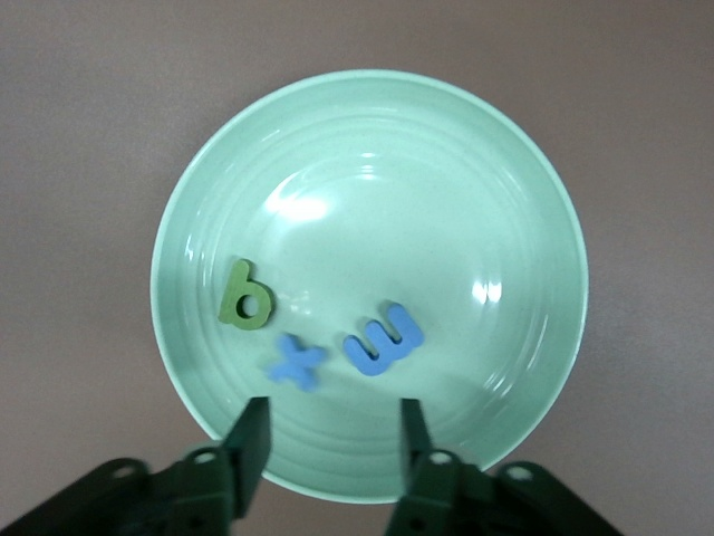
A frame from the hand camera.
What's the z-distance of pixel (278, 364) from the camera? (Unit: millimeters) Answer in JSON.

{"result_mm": 217}

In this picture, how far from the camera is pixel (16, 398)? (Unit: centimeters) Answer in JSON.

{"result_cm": 22.0}

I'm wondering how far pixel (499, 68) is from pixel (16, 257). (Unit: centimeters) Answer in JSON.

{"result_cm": 25.7}

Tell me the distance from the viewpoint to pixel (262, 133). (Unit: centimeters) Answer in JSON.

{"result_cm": 19.3}

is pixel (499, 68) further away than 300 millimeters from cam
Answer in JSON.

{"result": false}

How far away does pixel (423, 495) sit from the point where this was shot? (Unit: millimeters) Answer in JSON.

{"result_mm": 94}

